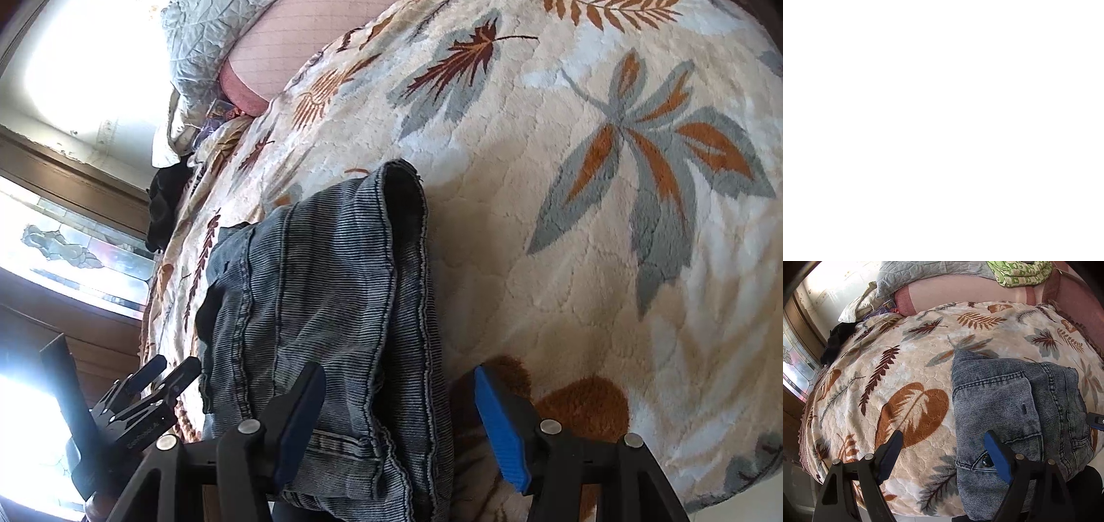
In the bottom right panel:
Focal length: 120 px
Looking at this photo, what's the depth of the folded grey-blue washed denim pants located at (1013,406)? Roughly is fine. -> 12 cm.
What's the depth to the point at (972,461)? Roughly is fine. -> 11 cm.
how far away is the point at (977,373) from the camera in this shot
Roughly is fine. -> 15 cm.
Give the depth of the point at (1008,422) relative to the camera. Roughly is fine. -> 12 cm.
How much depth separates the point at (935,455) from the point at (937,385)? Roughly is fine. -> 6 cm.
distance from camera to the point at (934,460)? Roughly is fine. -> 15 cm.
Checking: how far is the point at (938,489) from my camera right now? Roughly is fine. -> 13 cm.
